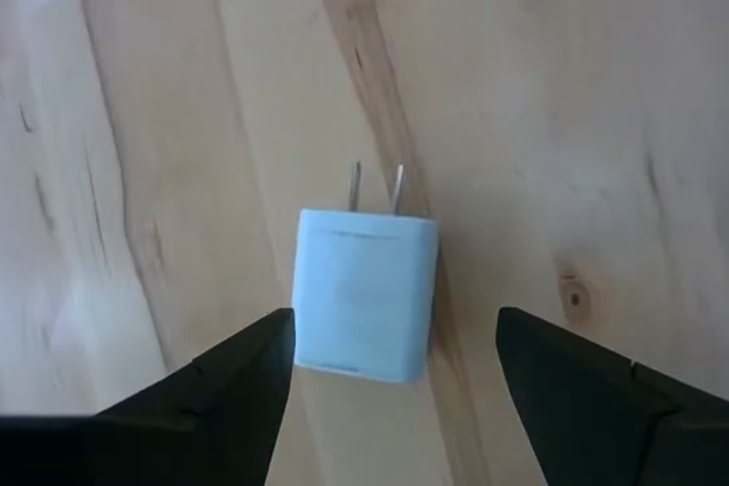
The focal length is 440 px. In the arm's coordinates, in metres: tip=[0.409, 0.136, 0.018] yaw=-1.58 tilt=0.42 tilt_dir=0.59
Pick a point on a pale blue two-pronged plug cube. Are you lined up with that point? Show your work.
Pale blue two-pronged plug cube: at (366, 293)
Going straight down, the gripper lands at: (401, 320)
Gap right in the picture ≈ -0.009 m
Gap up in the picture ≈ 0.007 m
Picture right, in the arm's axes = (cos(yaw), sin(yaw)) = (cos(-1.58), sin(-1.58)) = (-0.009, -1.000)
Picture up, in the arm's axes = (-sin(yaw), cos(yaw)) = (1.000, -0.009)
Move = gap right × picture right + gap up × picture up = -0.009 × (-0.009, -1.000) + 0.007 × (1.000, -0.009) = (0.007, 0.009) m
New position = tip + move = (0.409, 0.136) + (0.007, 0.009) = (0.416, 0.145) m
Distance to move = √(0.007² + 0.009²) = 0.011 m
Lined up (within 0.02 m)? 0.011 < 0.02, so yes
